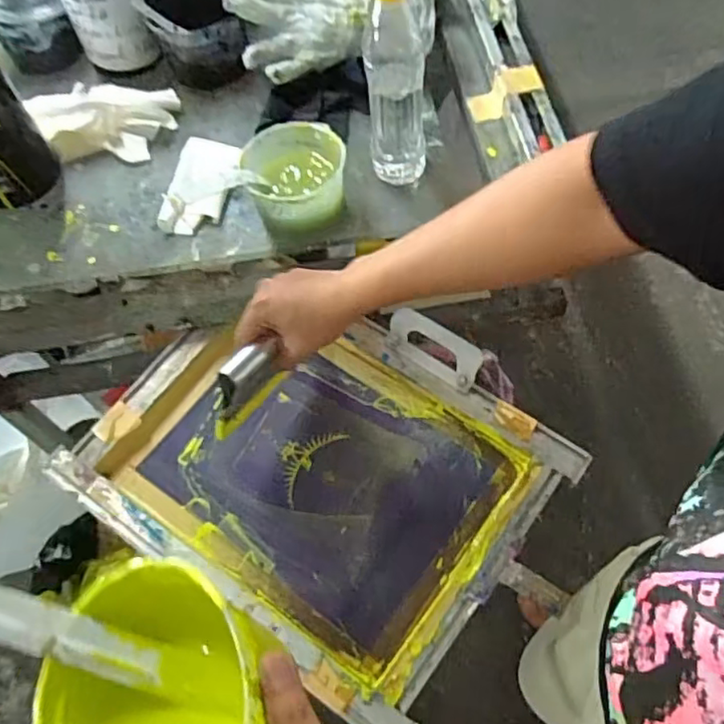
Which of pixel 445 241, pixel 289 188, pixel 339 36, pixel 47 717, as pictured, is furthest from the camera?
pixel 339 36

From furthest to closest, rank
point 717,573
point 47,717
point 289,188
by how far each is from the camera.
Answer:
point 289,188 → point 717,573 → point 47,717

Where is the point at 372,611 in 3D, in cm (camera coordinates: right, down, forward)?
(1.1, 27.1, 64.5)

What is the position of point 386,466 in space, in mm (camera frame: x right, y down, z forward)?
(29, 126, 722)

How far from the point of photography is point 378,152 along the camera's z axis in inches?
30.25

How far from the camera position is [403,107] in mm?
697

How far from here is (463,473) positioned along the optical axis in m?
0.709

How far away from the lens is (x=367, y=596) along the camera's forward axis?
25.66 inches

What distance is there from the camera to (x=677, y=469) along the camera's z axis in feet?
4.799

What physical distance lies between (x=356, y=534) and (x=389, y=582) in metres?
0.065

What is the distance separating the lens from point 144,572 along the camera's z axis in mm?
306

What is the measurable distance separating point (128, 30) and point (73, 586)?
2.791 ft

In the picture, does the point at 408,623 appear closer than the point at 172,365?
Yes

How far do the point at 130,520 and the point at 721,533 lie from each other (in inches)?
23.27

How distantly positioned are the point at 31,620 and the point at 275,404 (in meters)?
0.483

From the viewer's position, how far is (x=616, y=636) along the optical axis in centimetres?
39.9

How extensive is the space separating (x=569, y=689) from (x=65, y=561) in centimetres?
85.6

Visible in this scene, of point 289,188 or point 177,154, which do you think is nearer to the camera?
point 289,188

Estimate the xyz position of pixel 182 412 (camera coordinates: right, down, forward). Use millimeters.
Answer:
(-219, 66, 773)

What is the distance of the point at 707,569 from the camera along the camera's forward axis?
1.037 feet

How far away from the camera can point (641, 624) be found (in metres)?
0.349

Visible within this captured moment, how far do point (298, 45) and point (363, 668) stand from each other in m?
0.766
